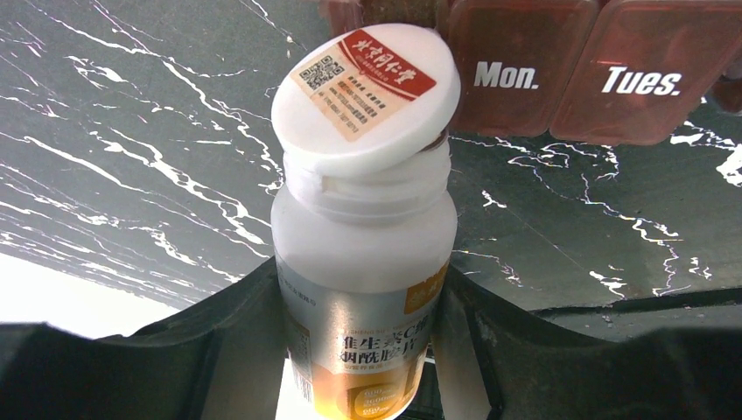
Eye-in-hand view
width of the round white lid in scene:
3.9 cm
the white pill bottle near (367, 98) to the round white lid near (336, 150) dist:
1.3 cm
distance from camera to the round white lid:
7.1 cm
